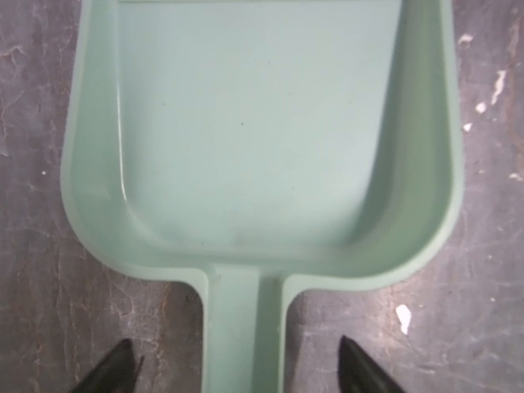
Distance from the end of the fingers to the dustpan, please. A rough figure will do. Write numbers in words.
Seven centimetres
